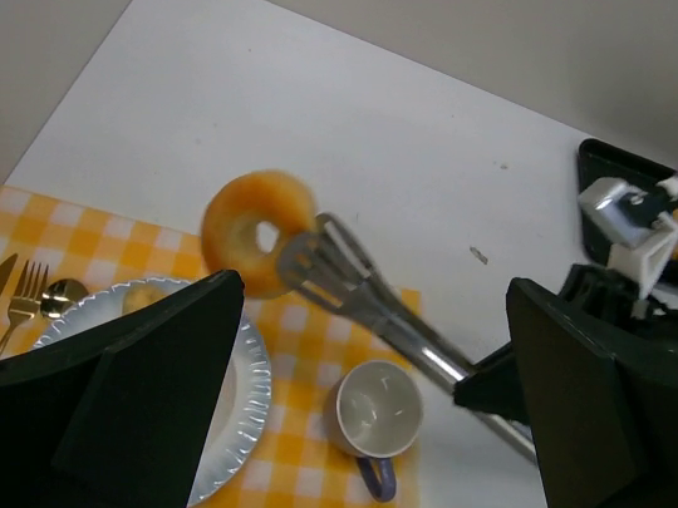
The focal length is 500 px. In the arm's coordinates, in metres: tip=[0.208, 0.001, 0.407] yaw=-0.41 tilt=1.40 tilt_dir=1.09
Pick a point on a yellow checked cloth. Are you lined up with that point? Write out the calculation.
Yellow checked cloth: pixel (295, 481)
Where the gripper would land, going straight down: (246, 426)
Error right in the image ≈ 0.055 m
Error up in the image ≈ -0.043 m
Image right, in the arm's axes = (cos(yaw), sin(yaw)) = (cos(-0.41), sin(-0.41)) = (0.917, -0.399)
Image up, in the arm's axes = (-sin(yaw), cos(yaw)) = (0.399, 0.917)
Move = error right * image right + error up * image up = 0.055 * (0.917, -0.399) + (-0.043) * (0.399, 0.917) = (0.033, -0.061) m
Target = tip + move = (0.208, 0.001) + (0.033, -0.061) = (0.241, -0.060) m
Distance to move = sqrt(0.033^2 + (-0.061)^2) = 0.069 m
Lined up (within 0.02 m)? 0.069 >= 0.02, so no
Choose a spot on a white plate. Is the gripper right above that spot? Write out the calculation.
White plate: pixel (245, 399)
Where the gripper would land, going straight down: (246, 426)
Error right in the image ≈ -0.004 m
Error up in the image ≈ 0.023 m
Image right, in the arm's axes = (cos(yaw), sin(yaw)) = (cos(-0.41), sin(-0.41)) = (0.917, -0.399)
Image up, in the arm's axes = (-sin(yaw), cos(yaw)) = (0.399, 0.917)
Move = error right * image right + error up * image up = -0.004 * (0.917, -0.399) + 0.023 * (0.399, 0.917) = (0.006, 0.023) m
Target = tip + move = (0.208, 0.001) + (0.006, 0.023) = (0.214, 0.024) m
Distance to move = sqrt(0.006^2 + 0.023^2) = 0.024 m
Lined up (within 0.02 m)? 0.024 >= 0.02, so no
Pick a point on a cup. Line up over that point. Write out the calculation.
Cup: pixel (373, 407)
Where the gripper would land, going straight down: (246, 426)
Error right in the image ≈ 0.121 m
Error up in the image ≈ 0.024 m
Image right, in the arm's axes = (cos(yaw), sin(yaw)) = (cos(-0.41), sin(-0.41)) = (0.917, -0.399)
Image up, in the arm's axes = (-sin(yaw), cos(yaw)) = (0.399, 0.917)
Move = error right * image right + error up * image up = 0.121 * (0.917, -0.399) + 0.024 * (0.399, 0.917) = (0.121, -0.026) m
Target = tip + move = (0.208, 0.001) + (0.121, -0.026) = (0.329, -0.025) m
Distance to move = sqrt(0.121^2 + (-0.026)^2) = 0.124 m
Lined up before moving (within 0.02 m)? 0.124 >= 0.02, so no
